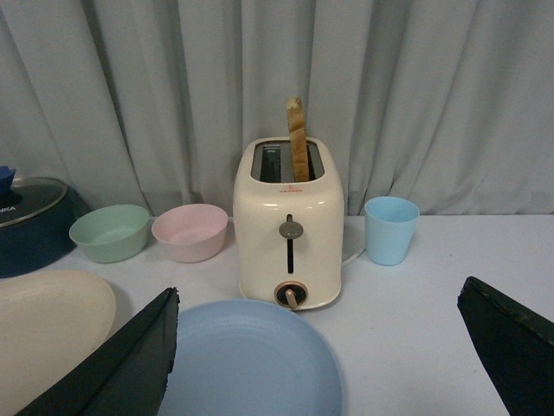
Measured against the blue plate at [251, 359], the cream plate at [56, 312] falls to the left in the image.
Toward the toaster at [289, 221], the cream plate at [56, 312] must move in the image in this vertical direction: up.
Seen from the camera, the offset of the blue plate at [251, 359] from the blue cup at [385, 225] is 17 centimetres left, 14 centimetres down and 9 centimetres back.
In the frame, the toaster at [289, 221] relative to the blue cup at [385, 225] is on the left.
